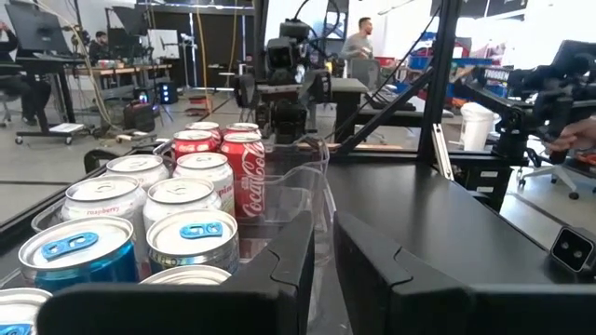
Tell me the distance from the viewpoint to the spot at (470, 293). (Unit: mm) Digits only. 37
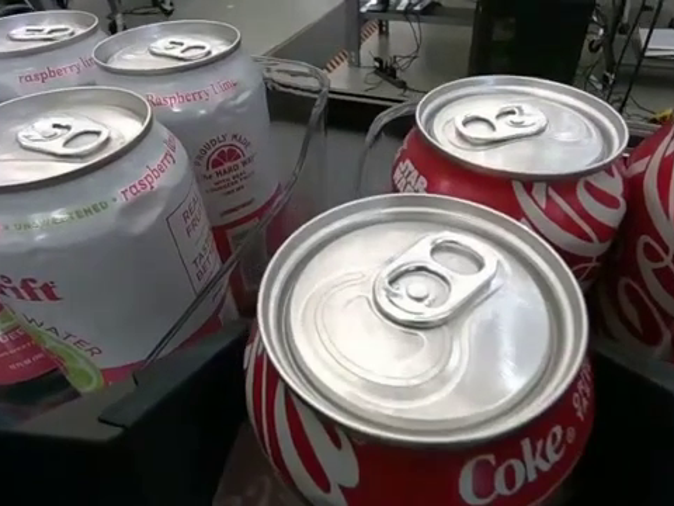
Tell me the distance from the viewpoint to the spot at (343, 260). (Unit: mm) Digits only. 80
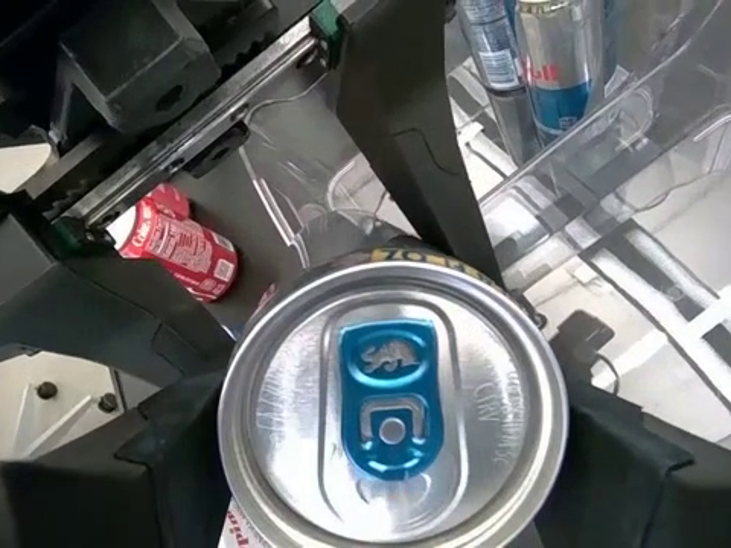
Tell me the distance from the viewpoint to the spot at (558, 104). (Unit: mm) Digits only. 309
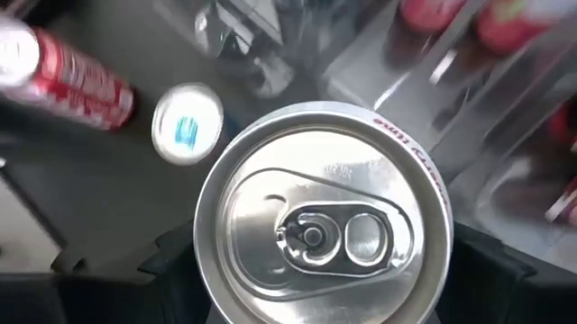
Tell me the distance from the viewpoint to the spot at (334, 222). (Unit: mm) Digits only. 66
